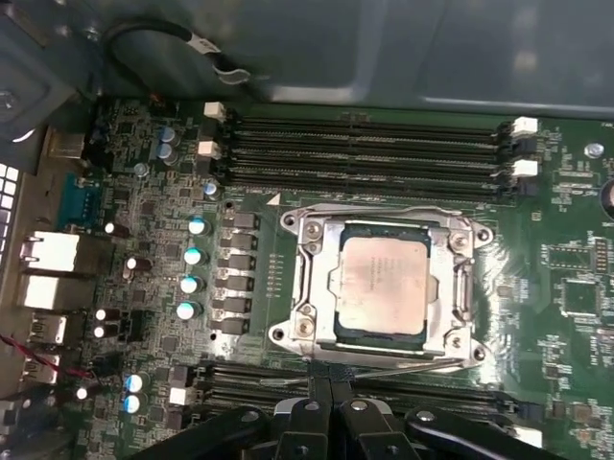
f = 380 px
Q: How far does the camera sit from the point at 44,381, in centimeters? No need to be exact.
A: 18 cm
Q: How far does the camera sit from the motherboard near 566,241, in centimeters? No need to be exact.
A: 18 cm
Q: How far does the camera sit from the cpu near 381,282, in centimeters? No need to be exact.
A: 18 cm
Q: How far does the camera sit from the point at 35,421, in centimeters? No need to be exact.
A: 18 cm
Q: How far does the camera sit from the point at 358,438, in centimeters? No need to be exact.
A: 9 cm
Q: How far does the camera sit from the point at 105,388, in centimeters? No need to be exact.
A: 19 cm
